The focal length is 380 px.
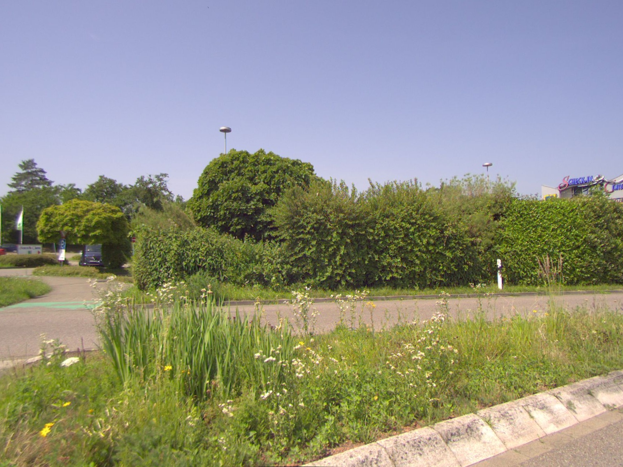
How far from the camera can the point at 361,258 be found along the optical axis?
1269 cm

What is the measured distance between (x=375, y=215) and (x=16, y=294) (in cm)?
1106

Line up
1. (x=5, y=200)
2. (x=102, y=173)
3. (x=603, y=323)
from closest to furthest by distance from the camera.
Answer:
(x=603, y=323) < (x=5, y=200) < (x=102, y=173)

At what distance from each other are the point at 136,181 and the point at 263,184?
69.3 meters

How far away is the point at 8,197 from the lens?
68403 millimetres

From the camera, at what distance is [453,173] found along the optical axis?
16.1 metres

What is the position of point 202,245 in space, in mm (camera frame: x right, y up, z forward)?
(-3336, -362, 11628)

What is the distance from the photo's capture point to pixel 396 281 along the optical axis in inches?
504

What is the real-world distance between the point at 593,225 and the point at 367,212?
1021 centimetres

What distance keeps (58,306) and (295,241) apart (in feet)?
21.4

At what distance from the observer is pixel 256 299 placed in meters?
10.4

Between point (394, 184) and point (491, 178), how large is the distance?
5.19 m

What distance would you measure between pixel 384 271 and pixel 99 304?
830cm

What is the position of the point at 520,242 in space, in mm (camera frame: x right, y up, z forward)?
(7960, -324, 14925)

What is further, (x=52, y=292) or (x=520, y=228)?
(x=520, y=228)

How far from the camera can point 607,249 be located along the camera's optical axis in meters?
16.3

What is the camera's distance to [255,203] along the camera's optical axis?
547 inches

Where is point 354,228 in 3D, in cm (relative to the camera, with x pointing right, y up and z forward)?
(135, 16, 1213)

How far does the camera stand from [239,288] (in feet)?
35.8

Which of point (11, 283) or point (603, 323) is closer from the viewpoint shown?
point (603, 323)

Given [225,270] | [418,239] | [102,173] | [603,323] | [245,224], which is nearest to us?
[603,323]

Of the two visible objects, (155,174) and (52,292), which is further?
(155,174)

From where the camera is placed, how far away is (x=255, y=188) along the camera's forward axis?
1398 cm
